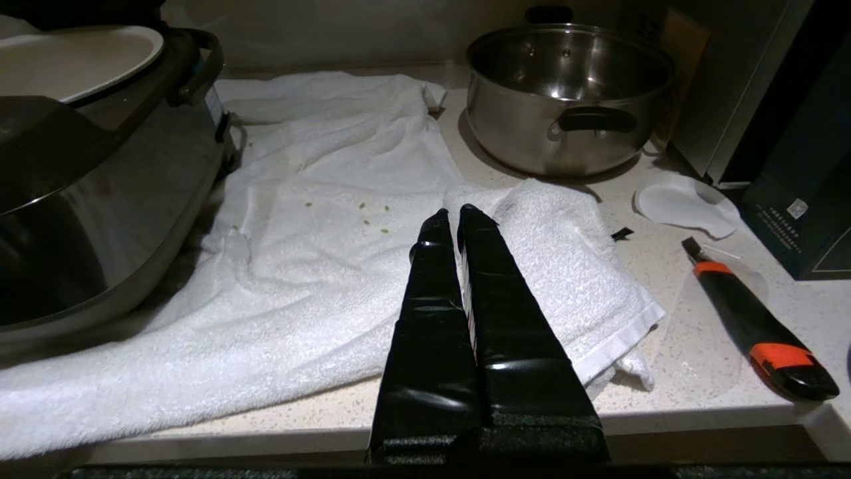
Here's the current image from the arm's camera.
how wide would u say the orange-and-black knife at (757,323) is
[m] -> 0.04 m
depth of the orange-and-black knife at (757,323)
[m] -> 0.36 m
